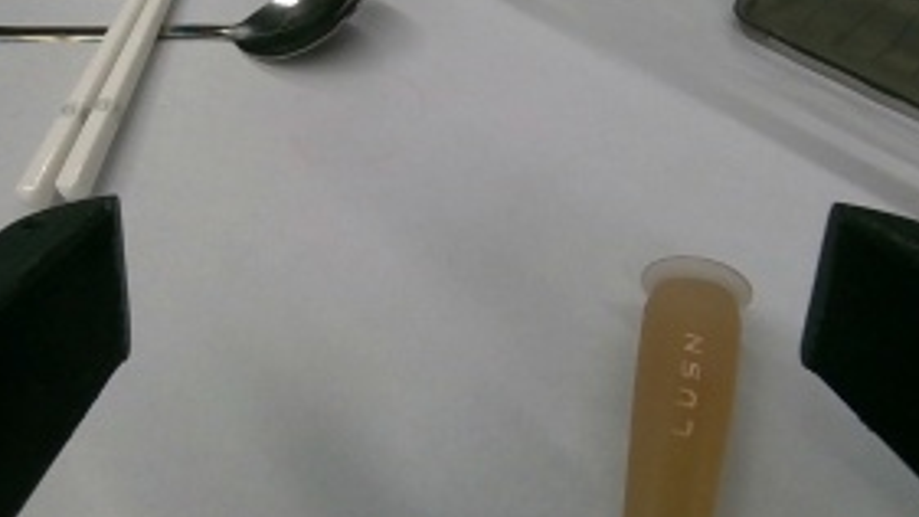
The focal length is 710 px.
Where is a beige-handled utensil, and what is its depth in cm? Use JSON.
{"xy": [685, 413], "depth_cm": 12.3}
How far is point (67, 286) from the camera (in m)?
0.074
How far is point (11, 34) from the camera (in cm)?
24.8
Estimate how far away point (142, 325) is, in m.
0.163
